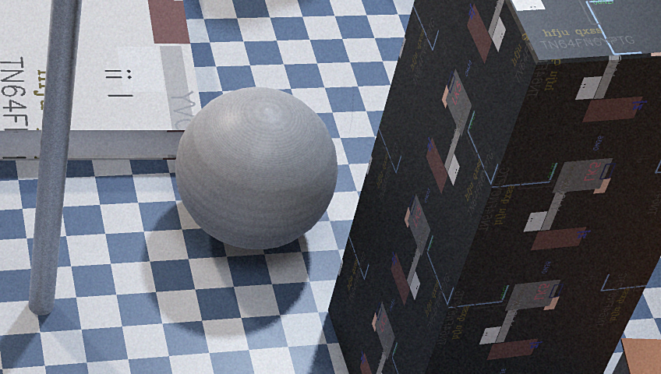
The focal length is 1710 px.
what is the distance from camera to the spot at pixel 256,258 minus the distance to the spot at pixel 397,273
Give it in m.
0.083

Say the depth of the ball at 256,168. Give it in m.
0.568

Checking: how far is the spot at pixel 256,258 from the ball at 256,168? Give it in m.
0.050

